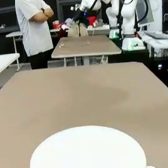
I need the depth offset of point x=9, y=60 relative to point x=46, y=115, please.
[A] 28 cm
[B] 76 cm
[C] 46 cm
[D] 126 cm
B
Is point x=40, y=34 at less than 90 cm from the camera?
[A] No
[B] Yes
A
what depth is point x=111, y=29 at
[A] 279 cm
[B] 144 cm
A
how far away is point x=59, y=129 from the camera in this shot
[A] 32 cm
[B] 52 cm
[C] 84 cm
B
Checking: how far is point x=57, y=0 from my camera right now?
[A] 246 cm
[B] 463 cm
B
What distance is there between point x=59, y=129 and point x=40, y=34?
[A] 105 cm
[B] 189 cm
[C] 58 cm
B
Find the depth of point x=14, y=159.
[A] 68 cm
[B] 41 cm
B
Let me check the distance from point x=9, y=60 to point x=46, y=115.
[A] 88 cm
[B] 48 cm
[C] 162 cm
A
